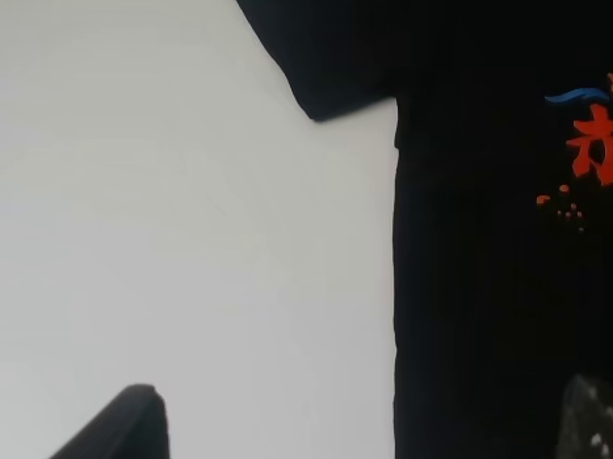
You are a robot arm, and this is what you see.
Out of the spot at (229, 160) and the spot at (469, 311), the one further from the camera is the spot at (229, 160).
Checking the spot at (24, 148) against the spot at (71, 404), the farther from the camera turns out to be the spot at (24, 148).
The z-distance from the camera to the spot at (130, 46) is 0.584 meters.
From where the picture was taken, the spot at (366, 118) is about 0.535 meters away.
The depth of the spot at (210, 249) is 0.471 meters.
